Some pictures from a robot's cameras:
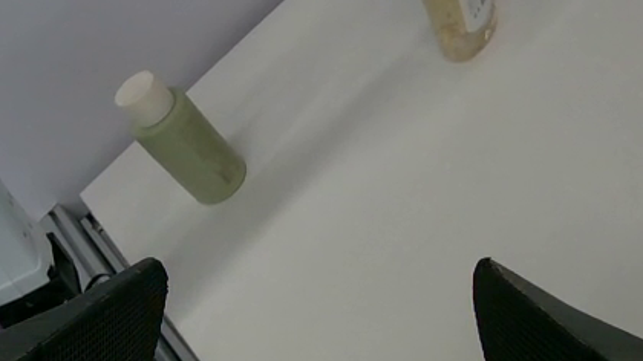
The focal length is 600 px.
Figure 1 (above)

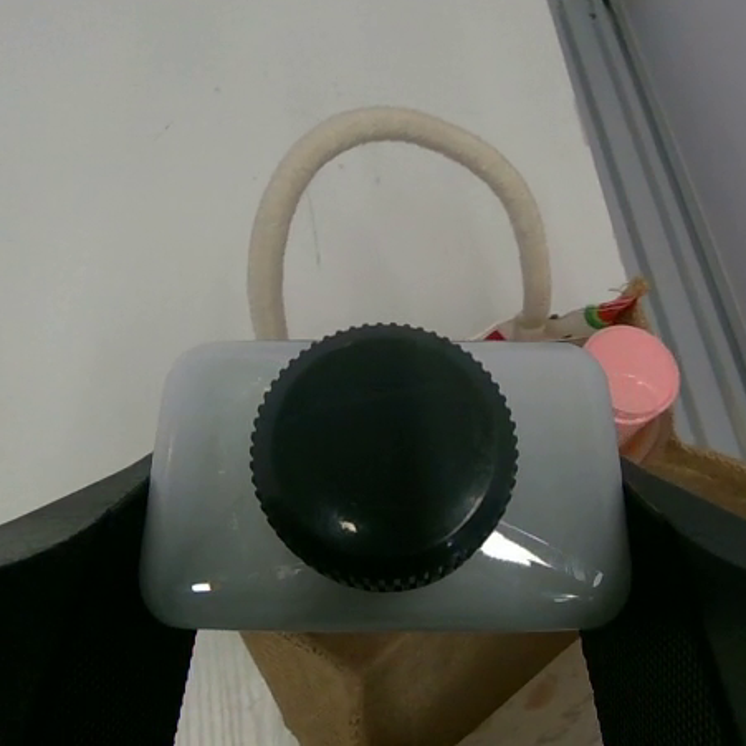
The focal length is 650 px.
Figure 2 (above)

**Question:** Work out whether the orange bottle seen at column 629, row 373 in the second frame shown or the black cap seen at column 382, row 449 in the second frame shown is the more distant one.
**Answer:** The orange bottle.

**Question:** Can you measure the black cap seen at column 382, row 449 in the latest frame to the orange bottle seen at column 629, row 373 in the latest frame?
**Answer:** Approximately 12.1 cm.

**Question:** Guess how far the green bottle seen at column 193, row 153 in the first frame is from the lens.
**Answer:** Approximately 62.2 cm.

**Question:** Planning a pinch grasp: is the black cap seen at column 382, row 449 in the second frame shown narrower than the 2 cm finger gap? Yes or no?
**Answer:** No.

